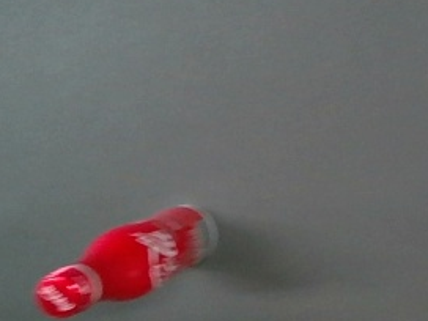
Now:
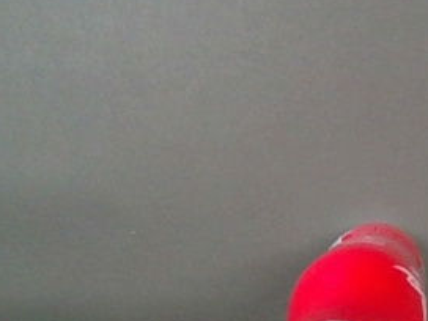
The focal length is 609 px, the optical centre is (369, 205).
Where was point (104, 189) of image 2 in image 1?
[3, 223]
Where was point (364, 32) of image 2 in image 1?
[130, 94]
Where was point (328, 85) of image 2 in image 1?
[117, 132]
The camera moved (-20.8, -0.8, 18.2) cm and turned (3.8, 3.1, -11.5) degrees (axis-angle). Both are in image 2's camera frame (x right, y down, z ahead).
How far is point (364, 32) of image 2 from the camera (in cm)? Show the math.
Match in image 1: (130, 94)
Lens distortion: small
With the camera's turn undone = (130, 94) rotated by (-3.8, -3.1, 11.5) degrees = (118, 84)
Disparity in x = 118 - 364 = -246 px
Pixels from centre = 118 - 369 = -251 px
Depth = (focal length × move right - pixels from centre × move ahead) / disparity = (609 × (-20.8) - (-251) × 18.2) / (-246) = (-12667.2 - (-4568.2)) / (-246) = -8099 / (-246) = 32.9 cm
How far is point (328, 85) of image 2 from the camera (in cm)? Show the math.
Match in image 1: (117, 132)
Lens distortion: small
With the camera's turn undone = (117, 132) rotated by (-3.8, -3.1, 11.5) degrees = (96, 119)
Disparity in x = 96 - 328 = -232 px
Pixels from centre = 96 - 369 = -273 px
Depth = (focal length × move right - pixels from centre × move ahead) / disparity = (609 × (-20.8) - (-273) × 18.2) / (-232) = (-12667.2 - (-4968.6)) / (-232) = -7698.6 / (-232) = 33.2 cm
